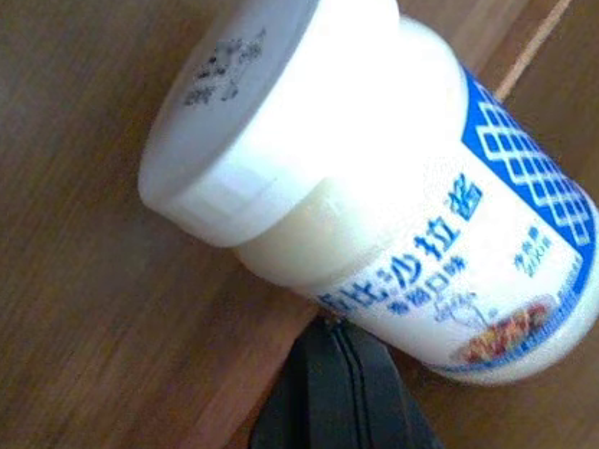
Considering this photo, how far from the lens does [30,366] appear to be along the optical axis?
0.160 meters

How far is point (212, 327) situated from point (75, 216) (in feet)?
0.172

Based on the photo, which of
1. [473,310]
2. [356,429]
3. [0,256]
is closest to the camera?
[356,429]

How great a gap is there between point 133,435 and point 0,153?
97 millimetres

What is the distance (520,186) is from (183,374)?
0.381 feet

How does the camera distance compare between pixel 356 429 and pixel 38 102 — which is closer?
pixel 356 429

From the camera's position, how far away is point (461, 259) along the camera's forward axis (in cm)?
10.5

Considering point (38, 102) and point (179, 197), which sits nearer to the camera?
point (179, 197)

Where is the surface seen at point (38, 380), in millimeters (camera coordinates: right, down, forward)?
(-78, 46, 162)

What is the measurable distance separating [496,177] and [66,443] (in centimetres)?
15.0

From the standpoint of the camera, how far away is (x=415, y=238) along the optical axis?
0.330ft

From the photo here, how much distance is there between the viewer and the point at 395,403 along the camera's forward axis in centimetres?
7.8

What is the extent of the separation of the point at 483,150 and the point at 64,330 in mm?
123

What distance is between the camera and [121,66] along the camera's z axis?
14.2 centimetres

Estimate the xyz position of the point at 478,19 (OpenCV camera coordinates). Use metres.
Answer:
(0.052, -0.059, 0.170)

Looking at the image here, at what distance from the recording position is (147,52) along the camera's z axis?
0.467 feet

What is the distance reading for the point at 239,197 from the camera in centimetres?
8.9

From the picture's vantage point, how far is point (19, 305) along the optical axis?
0.504 feet

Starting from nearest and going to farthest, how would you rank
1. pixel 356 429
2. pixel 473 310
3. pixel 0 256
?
pixel 356 429 → pixel 473 310 → pixel 0 256

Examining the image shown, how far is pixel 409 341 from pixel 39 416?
0.118 m

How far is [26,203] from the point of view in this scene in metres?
0.146

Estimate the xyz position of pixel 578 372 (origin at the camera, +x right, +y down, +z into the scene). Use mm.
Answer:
(62, 33, 125)

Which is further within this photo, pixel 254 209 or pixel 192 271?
pixel 192 271
